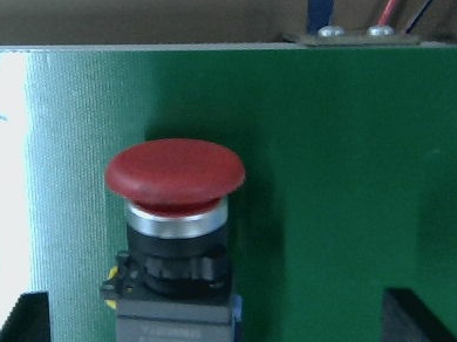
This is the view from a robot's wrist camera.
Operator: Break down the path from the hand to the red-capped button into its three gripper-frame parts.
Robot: 1.1 cm to the left, 4.0 cm up, 0.7 cm back
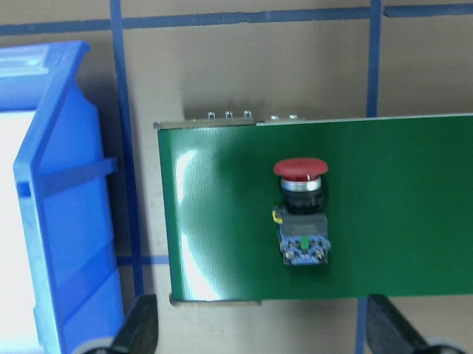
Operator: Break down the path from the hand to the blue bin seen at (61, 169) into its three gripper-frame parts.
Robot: 14.4 cm to the left, 5.3 cm up, 9.9 cm forward
